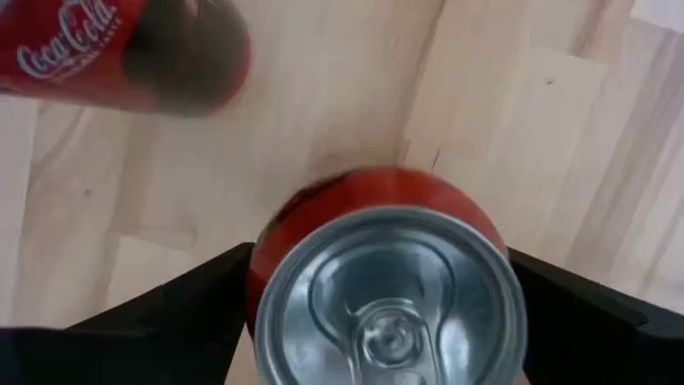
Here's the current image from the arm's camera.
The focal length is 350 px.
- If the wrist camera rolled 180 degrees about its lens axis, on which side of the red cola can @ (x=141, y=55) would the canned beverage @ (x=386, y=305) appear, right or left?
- left
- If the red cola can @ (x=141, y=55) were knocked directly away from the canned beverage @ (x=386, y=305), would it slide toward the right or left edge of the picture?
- left
